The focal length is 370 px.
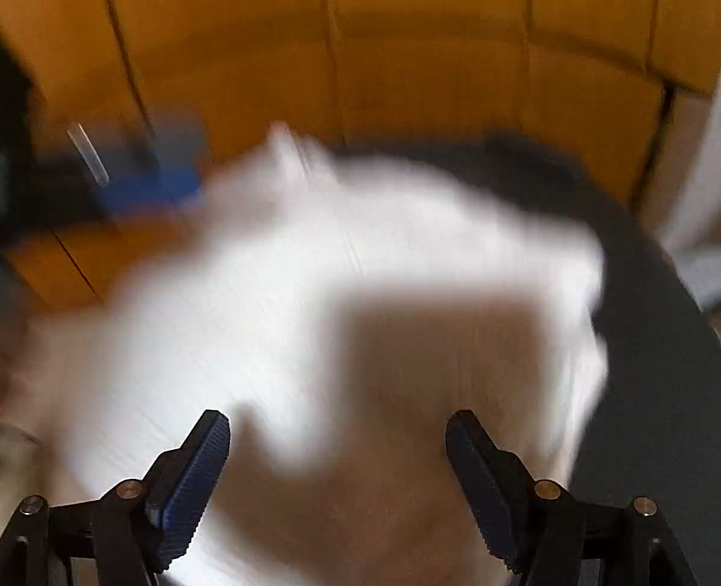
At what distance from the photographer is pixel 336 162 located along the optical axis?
435mm

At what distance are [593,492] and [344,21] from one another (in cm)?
64.4

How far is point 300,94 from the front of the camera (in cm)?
54.6

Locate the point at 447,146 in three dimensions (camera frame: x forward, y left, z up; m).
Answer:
(0.464, -0.120, 0.198)

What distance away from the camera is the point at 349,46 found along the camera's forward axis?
0.499 meters

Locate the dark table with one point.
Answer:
(666, 375)

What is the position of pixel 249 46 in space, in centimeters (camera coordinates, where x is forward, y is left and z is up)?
(46.8, 16.5, 39.3)

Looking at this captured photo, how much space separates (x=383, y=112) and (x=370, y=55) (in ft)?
0.355

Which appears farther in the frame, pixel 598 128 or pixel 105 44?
pixel 598 128

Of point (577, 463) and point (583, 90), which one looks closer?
point (577, 463)

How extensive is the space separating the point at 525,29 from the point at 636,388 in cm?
61.1

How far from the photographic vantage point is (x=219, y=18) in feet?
1.383

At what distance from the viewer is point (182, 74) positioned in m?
0.473

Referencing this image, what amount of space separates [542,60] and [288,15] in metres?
0.458

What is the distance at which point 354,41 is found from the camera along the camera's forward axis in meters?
0.493

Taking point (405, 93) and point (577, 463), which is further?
point (405, 93)

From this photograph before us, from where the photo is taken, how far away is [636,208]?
0.808 meters

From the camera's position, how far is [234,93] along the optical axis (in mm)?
522
